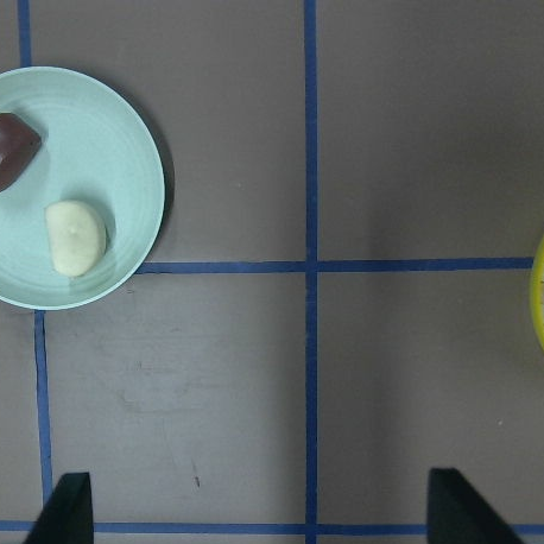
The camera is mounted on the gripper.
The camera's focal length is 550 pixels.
alignment move for the plate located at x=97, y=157? Report lengths in m.

0.114 m left / 0.133 m up

Tell me the distance from the viewpoint to the plate. Report lengths in m.

0.473 m

